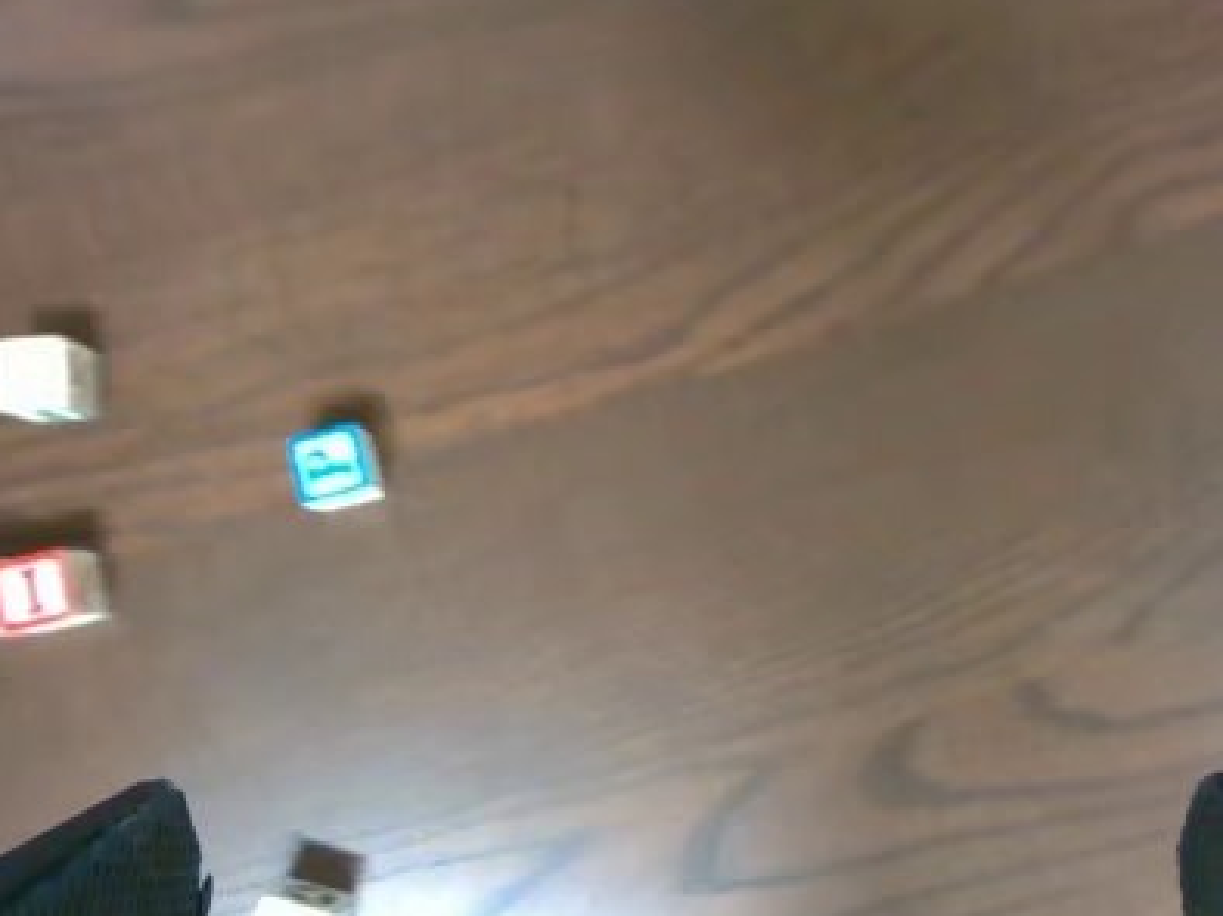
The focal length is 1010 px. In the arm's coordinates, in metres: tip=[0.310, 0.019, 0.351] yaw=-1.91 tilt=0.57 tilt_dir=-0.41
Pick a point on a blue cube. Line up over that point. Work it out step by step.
Blue cube: pixel (333, 464)
Where the gripper would land: (640, 679)
Error right in the image ≈ -0.131 m
Error up in the image ≈ 0.091 m
Image right, in the arm's axes = (cos(yaw), sin(yaw)) = (cos(-1.91), sin(-1.91)) = (-0.333, -0.943)
Image up, in the arm's axes = (-sin(yaw), cos(yaw)) = (0.943, -0.333)
Move = error right × image right + error up × image up = -0.131 × (-0.333, -0.943) + 0.091 × (0.943, -0.333) = (0.129, 0.093) m
Goal = tip + move = (0.310, 0.019) + (0.129, 0.093) = (0.439, 0.112) m
Length of the move = √(0.129² + 0.093²) = 0.159 m
Lined up already (within 0.02 m)? 0.159 ≥ 0.02, so no
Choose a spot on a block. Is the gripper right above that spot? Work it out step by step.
Block: pixel (45, 367)
Where the gripper would land: (640, 679)
Error right in the image ≈ -0.253 m
Error up in the image ≈ 0.130 m
Image right, in the arm's axes = (cos(yaw), sin(yaw)) = (cos(-1.91), sin(-1.91)) = (-0.333, -0.943)
Image up, in the arm's axes = (-sin(yaw), cos(yaw)) = (0.943, -0.333)
Move = error right × image right + error up × image up = -0.253 × (-0.333, -0.943) + 0.130 × (0.943, -0.333) = (0.207, 0.195) m
Goal = tip + move = (0.310, 0.019) + (0.207, 0.195) = (0.517, 0.214) m
Length of the move = √(0.207² + 0.195²) = 0.284 m
Lined up (within 0.02 m)? 0.284 ≥ 0.02, so no
